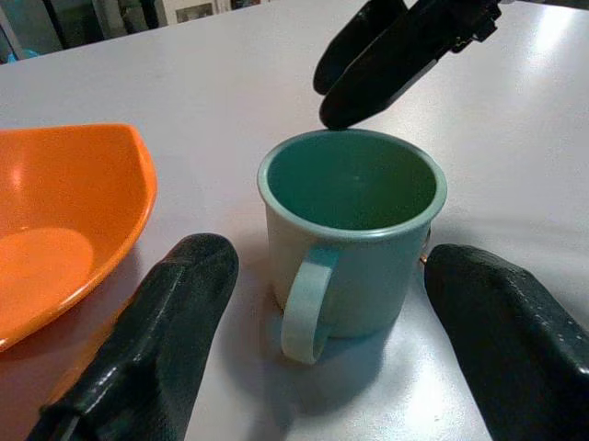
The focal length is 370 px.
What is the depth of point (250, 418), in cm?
16.1
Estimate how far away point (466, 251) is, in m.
0.089
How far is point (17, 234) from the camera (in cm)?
24.1
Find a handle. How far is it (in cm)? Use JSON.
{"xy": [303, 312], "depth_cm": 13.9}
